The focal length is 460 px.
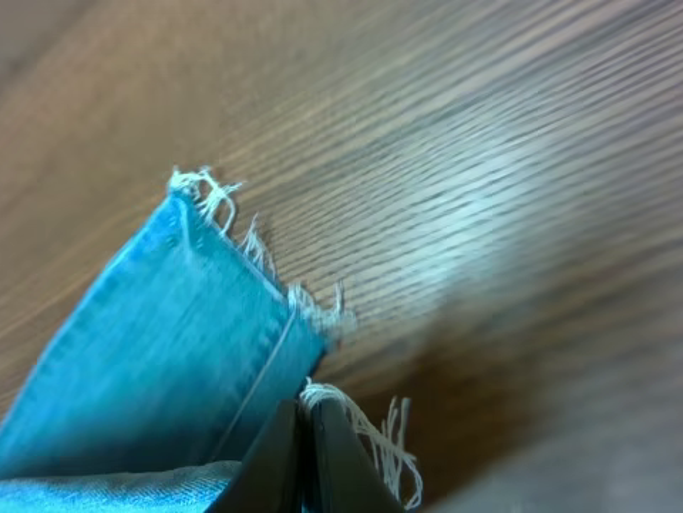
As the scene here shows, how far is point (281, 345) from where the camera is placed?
0.768ft

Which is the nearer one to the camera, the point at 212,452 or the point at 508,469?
the point at 508,469

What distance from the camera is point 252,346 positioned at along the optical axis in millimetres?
239

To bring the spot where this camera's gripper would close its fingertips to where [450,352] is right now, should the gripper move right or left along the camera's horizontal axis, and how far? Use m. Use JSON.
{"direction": "right", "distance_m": 0.055}

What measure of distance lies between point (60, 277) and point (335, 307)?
0.639 ft

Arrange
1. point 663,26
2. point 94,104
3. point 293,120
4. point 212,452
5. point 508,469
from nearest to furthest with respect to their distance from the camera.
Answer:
point 663,26 < point 508,469 < point 293,120 < point 212,452 < point 94,104

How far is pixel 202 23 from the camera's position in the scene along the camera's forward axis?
243mm

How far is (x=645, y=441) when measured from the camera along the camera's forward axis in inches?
7.22

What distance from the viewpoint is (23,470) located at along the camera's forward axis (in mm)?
308

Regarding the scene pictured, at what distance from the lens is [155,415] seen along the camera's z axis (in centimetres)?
26.2

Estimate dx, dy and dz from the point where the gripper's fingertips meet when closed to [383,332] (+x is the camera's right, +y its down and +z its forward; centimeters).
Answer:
(2.7, 0.1, 12.2)

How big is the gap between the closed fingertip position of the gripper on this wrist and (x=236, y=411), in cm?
16.4

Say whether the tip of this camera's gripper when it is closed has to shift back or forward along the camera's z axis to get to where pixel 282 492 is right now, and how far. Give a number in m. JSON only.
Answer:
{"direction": "back", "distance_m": 0.037}

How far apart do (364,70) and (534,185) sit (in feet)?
0.297

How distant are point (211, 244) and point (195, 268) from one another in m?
0.016

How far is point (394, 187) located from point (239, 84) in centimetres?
10.0

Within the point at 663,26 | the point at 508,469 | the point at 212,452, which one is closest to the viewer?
the point at 663,26

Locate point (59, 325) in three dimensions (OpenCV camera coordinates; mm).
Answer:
(-189, 46, 293)

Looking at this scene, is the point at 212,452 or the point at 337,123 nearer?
the point at 337,123

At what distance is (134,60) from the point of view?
0.855 ft

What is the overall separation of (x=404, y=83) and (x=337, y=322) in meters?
0.114

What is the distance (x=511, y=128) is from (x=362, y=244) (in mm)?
80

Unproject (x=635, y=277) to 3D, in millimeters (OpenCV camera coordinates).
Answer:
(110, 8, 182)

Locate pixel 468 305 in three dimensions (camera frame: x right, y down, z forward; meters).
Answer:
(0.054, 0.021, 0.203)

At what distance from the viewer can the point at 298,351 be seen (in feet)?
0.758

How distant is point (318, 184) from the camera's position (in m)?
0.225

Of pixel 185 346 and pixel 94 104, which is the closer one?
pixel 185 346
